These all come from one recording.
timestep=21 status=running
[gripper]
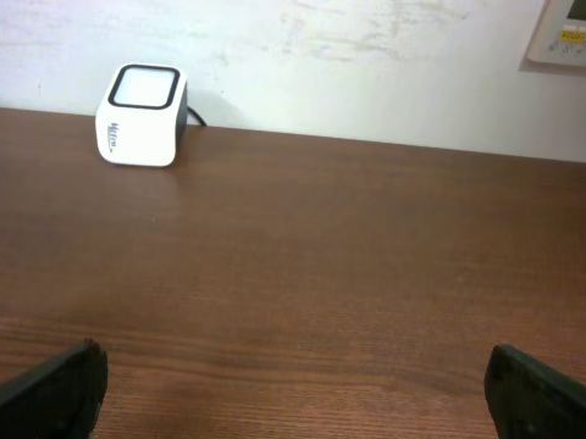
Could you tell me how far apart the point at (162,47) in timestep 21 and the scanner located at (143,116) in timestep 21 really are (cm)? approx. 15.3 centimeters
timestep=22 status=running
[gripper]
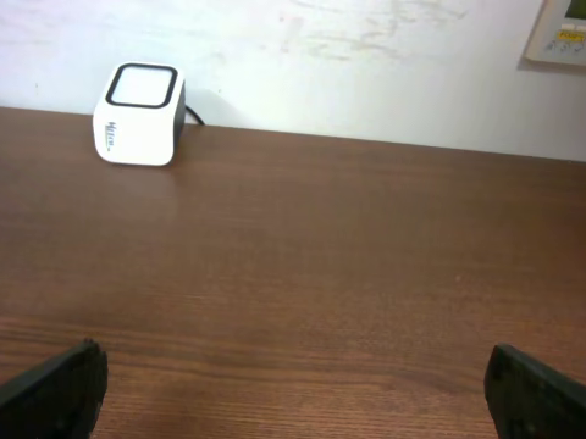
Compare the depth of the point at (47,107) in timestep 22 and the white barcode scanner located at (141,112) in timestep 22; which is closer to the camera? the white barcode scanner located at (141,112) in timestep 22
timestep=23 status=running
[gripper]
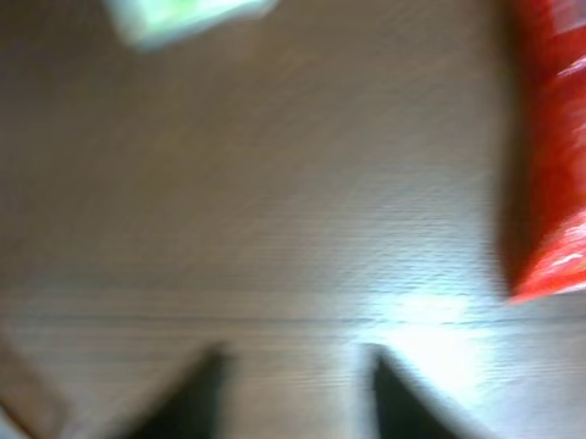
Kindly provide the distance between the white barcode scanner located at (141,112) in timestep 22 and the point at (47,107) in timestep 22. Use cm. approx. 24.4 centimeters
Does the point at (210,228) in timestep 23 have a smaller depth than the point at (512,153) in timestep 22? yes
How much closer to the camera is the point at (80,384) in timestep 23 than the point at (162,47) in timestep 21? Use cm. 34.9 centimeters
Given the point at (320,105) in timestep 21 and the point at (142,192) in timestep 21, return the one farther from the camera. the point at (320,105) in timestep 21
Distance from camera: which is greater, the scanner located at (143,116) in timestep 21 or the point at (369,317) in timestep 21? the scanner located at (143,116) in timestep 21
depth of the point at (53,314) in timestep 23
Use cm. approx. 18.3 centimeters
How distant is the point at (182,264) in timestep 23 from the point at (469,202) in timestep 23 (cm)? approx. 14.0 centimeters
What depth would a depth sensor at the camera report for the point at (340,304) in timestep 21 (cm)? approx. 32.2 centimeters
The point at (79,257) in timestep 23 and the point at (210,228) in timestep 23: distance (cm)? approx. 5.9 centimeters
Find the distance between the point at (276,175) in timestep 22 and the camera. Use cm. approx. 49.0 centimeters
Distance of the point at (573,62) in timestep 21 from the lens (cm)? approx. 55.6 centimeters
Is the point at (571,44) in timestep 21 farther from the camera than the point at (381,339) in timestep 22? yes
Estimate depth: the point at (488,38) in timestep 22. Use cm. approx. 54.4 centimeters
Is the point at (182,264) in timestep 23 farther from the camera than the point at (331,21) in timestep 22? no
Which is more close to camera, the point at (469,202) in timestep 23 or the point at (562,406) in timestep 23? the point at (469,202) in timestep 23
